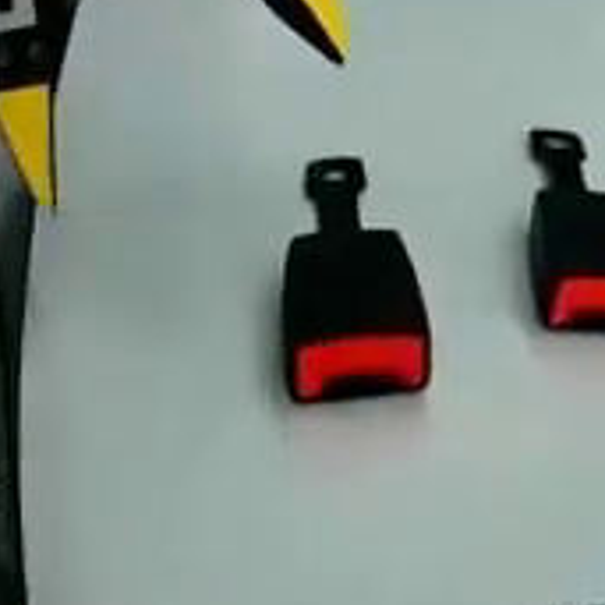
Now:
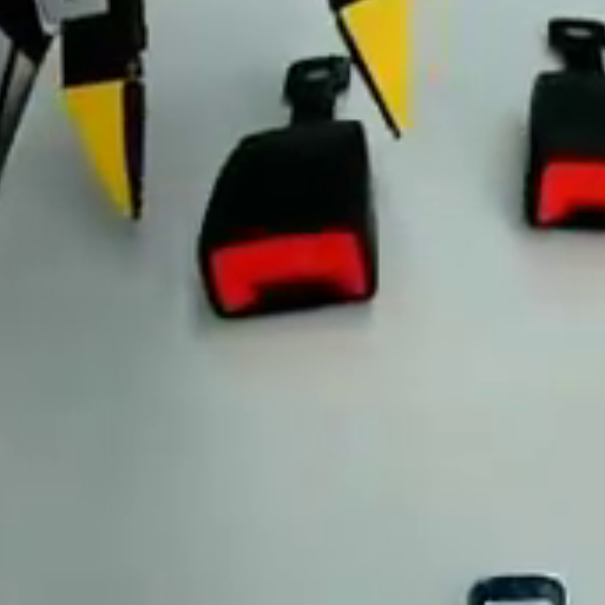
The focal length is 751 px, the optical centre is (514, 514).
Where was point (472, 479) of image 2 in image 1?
[526, 536]
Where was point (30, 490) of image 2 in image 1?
[138, 551]
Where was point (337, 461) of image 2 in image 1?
[418, 524]
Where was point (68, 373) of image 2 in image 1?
[155, 446]
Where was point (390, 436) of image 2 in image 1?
[457, 504]
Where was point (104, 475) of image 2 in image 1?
[211, 538]
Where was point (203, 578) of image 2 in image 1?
out of view
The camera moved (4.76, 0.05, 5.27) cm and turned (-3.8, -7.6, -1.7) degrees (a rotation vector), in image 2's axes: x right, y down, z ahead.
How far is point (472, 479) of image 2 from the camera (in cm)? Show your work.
Same point in image 1: (526, 536)
Lens distortion: small
Without the rotation = (526, 536) rotated by (3.8, 7.6, 1.7) degrees = (627, 488)
Disparity in x = 627 - 472 = 155 px
Pixels from centre = 627 - 514 = 113 px
Depth = (focal length × move right - pixels from centre × move ahead) / disparity = (751 × 4.76 - 113 × 5.27) / 155 = (3574.76 - 595.51) / 155 = 2979.25 / 155 = 19.2 cm
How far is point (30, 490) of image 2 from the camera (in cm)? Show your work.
Same point in image 1: (138, 551)
Lens distortion: too large to triangulate
Estimated depth ≈ 18.4 cm
